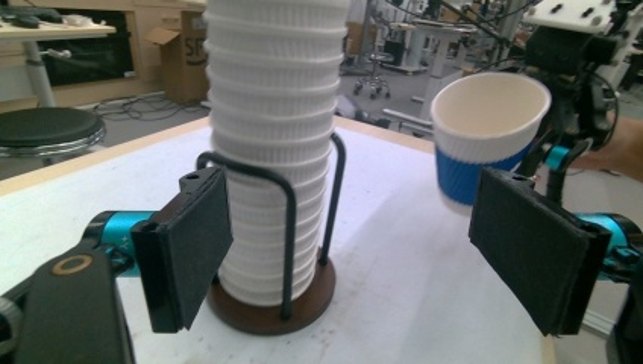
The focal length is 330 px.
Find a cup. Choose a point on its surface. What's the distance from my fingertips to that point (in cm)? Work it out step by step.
Where the fingertips would meet: at (349, 203), depth ≈ 11.4 cm
Cup: at (490, 108), depth ≈ 24.3 cm
Ahead = object depth - fingertip depth = 24.3 - 11.4 = 12.9 cm
Right of the fingertips ≈ 11.6 cm
Down from the fingertips ≈ -6.2 cm
Straight-line distance = √(ahead² + right² + down²) = √(12.9² + 11.6² + (-6.2)²) = 18.4 cm
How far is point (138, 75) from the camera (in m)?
2.553
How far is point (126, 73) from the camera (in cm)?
248.0
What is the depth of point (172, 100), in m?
2.587
